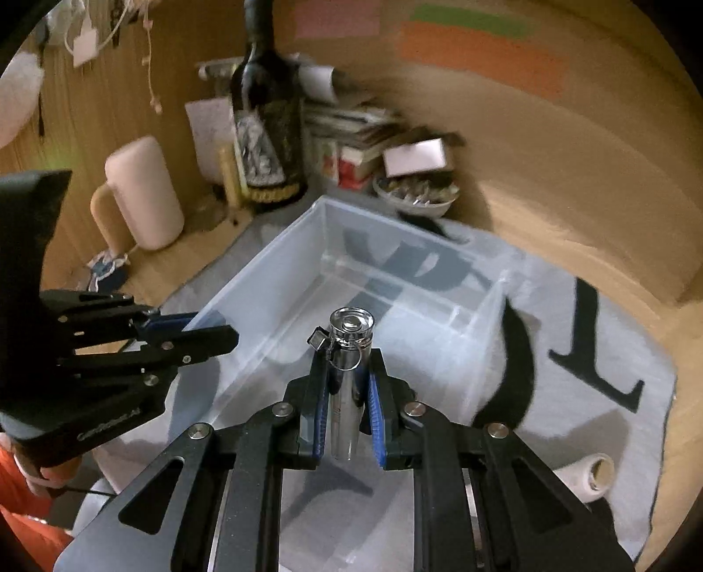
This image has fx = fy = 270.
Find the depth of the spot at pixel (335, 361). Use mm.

The camera is 103 millimetres from the spot at pixel (335, 361).

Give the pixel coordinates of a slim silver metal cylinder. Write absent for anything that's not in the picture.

(347, 374)

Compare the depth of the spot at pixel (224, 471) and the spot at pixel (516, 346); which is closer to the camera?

I'd say the spot at pixel (224, 471).

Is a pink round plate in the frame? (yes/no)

no

